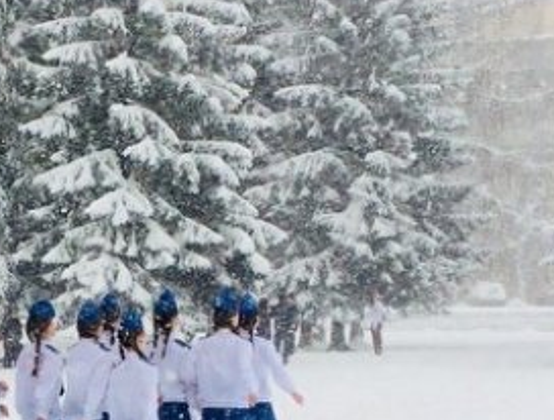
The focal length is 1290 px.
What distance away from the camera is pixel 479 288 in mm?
68654

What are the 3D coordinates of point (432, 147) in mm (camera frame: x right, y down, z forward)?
(4068, -1610, 34480)

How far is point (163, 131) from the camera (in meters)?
26.5

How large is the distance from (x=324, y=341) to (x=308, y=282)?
371 inches

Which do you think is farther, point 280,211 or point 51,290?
point 280,211

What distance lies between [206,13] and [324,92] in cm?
524

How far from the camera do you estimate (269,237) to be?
28.5 m

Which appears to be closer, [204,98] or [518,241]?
[204,98]

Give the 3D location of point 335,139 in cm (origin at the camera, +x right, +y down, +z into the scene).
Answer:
(150, -181, 3400)

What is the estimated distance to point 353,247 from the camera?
31.6 meters

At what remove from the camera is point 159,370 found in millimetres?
10176

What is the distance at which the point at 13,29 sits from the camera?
2874 cm

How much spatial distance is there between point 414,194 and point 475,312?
2112 cm

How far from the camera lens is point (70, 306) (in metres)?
25.7

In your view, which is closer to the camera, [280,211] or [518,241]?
[280,211]

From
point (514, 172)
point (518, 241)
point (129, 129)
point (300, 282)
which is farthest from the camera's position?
point (518, 241)

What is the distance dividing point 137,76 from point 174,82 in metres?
1.06

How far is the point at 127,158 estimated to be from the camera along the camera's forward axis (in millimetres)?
26938

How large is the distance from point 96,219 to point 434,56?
1346 cm

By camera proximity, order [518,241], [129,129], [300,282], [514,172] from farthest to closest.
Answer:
1. [518,241]
2. [514,172]
3. [300,282]
4. [129,129]

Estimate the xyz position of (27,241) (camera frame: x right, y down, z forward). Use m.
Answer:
(-5.37, 0.67, 27.61)

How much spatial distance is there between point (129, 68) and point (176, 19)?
61.5 inches

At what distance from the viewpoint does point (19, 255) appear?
2700 cm
